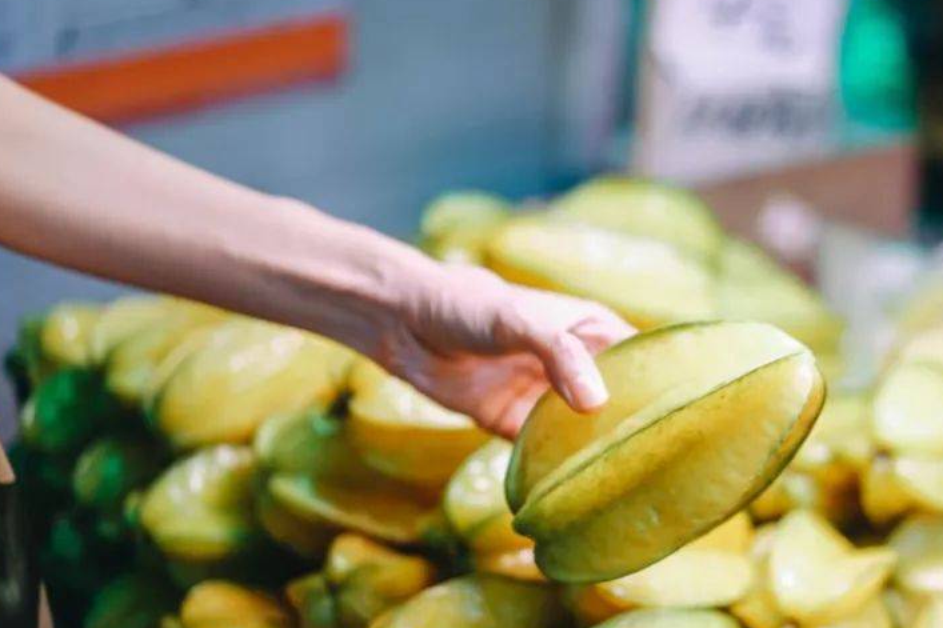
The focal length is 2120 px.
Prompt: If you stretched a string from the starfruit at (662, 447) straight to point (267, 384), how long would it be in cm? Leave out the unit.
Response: 30.7

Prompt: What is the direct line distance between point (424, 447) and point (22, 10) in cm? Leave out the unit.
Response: 44.1

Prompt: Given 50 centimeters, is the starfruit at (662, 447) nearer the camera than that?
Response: no

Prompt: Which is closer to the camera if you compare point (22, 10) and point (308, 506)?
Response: point (308, 506)

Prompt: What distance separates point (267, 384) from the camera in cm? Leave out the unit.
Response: 106.3

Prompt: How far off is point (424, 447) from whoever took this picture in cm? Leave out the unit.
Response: 98.8

